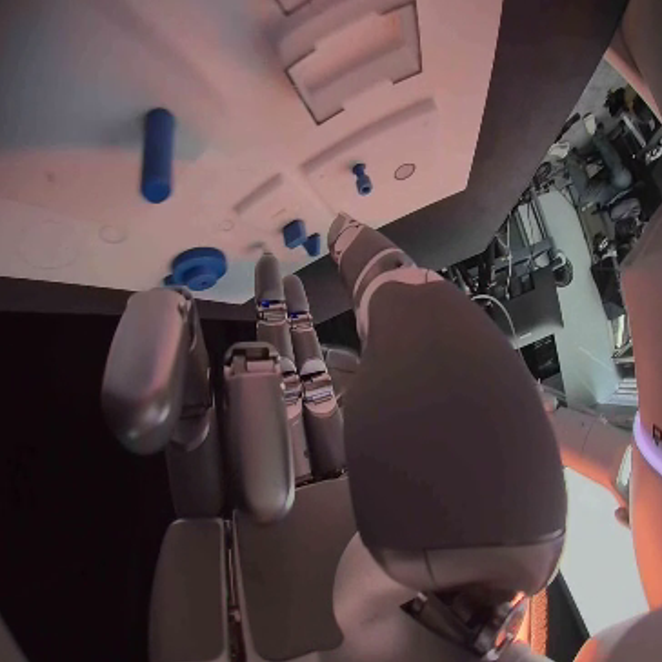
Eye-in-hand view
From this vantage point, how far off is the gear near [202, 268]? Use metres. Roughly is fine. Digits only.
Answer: 0.24
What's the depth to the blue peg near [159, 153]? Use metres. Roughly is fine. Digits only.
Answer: 0.09
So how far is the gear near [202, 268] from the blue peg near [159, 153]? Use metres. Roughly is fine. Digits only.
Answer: 0.16
